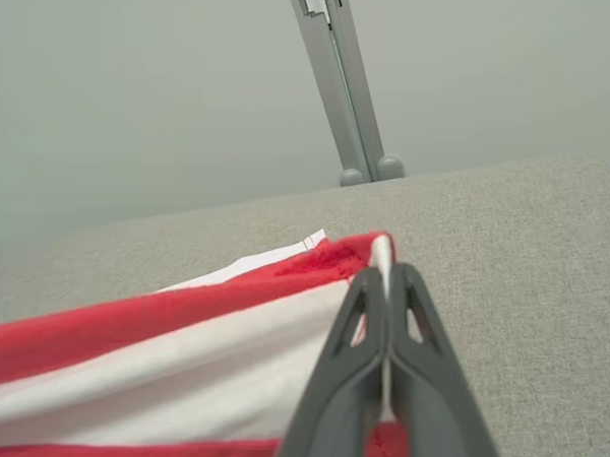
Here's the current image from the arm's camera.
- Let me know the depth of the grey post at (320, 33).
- Roughly 0.660 meters from the viewpoint.
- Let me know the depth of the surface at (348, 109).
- Roughly 0.712 meters from the viewpoint.
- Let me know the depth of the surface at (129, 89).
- Roughly 0.768 meters from the viewpoint.
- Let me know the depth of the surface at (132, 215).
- Roughly 0.905 meters from the viewpoint.
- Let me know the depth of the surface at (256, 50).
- Roughly 0.690 meters from the viewpoint.
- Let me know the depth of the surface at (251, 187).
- Roughly 0.819 meters from the viewpoint.
